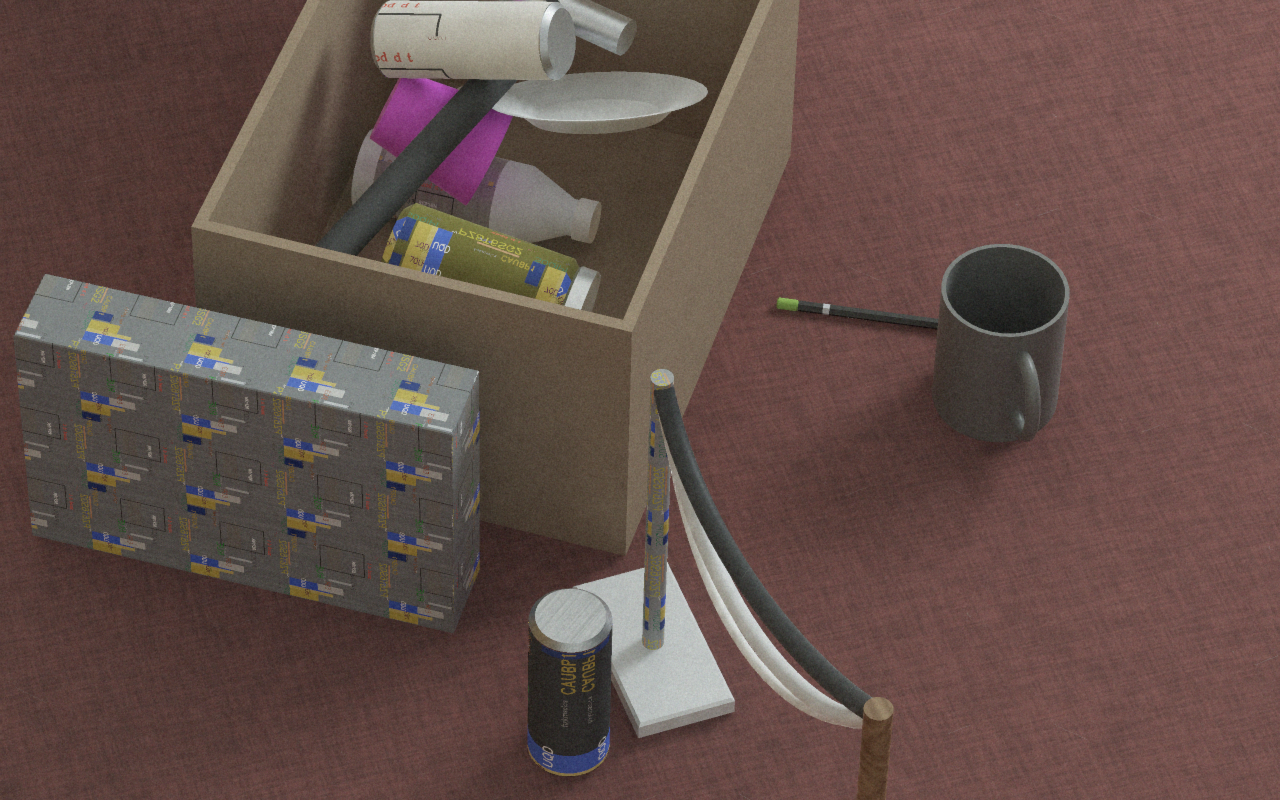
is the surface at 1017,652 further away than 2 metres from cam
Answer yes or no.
yes

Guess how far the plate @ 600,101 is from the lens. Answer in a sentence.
It's roughly 3.77 metres from the lens.

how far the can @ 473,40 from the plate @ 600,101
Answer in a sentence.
It comes to 0.15 metres.

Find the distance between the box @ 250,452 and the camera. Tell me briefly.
Roughly 3.49 metres.

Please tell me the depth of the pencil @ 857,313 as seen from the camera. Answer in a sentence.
Its depth is about 3.77 metres.

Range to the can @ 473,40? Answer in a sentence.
The depth is 3.65 metres.

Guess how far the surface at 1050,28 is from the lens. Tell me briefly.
Looks like 3.97 metres.

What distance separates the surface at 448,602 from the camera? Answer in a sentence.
The depth is 3.55 metres.

